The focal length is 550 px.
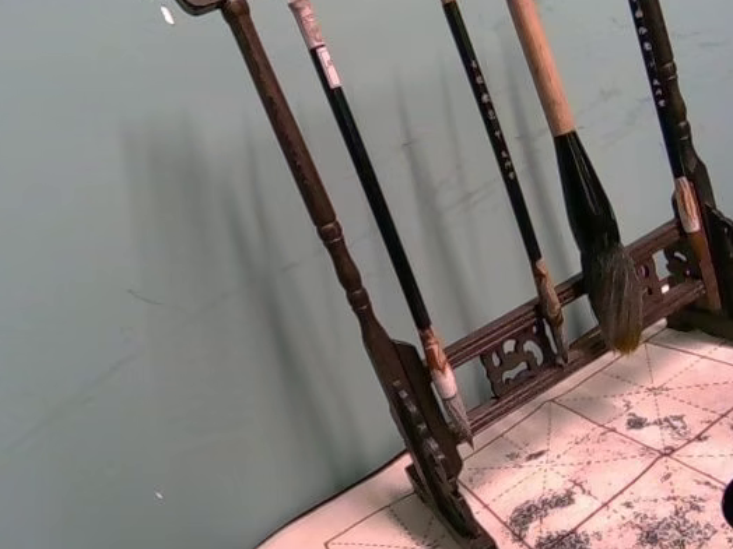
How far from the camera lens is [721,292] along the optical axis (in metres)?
0.522

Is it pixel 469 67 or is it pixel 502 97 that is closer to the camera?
pixel 469 67

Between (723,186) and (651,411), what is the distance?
1.366ft

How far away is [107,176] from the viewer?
0.479 m

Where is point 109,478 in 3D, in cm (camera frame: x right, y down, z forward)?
(-24.4, 19.4, 52.0)

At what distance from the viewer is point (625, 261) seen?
1.459 feet

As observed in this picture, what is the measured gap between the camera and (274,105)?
0.352 meters

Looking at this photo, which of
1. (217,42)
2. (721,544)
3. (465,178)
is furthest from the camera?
(465,178)

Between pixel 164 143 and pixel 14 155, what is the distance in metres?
0.123

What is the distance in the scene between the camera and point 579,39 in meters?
0.628

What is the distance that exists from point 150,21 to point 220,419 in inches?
15.01

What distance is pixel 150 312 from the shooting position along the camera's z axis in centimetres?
51.0

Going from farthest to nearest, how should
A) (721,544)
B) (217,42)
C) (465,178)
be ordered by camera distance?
(465,178) → (217,42) → (721,544)

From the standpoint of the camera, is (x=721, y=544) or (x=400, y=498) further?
(x=400, y=498)

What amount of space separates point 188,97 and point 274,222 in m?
0.141

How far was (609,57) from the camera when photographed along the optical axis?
648 millimetres

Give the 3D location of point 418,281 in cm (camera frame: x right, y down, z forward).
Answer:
(5.6, 0.7, 59.9)

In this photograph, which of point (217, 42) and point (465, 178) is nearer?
point (217, 42)

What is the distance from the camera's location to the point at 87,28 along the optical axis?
1.491ft

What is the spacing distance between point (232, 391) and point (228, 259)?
13.4 centimetres

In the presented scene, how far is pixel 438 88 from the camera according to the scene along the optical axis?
57.1 centimetres

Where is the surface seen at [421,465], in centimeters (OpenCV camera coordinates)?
(4.1, 14.1, 41.4)

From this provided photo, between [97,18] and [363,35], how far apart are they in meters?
0.242
